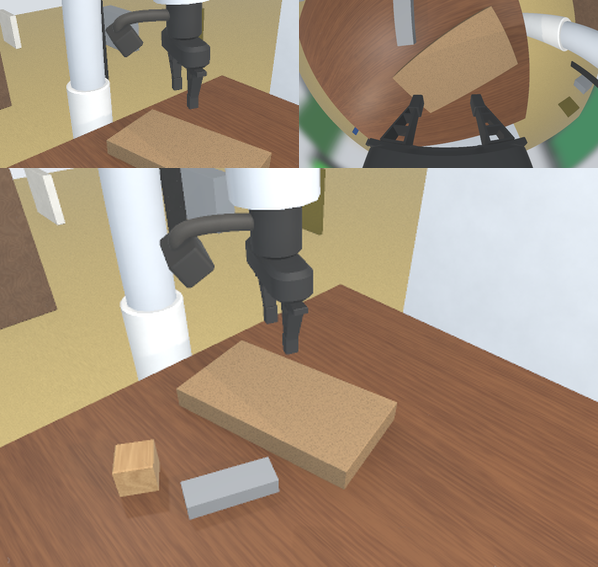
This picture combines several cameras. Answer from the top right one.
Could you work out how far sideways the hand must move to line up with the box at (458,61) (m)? 0.020 m right
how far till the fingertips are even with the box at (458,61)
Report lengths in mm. roughly 89 mm
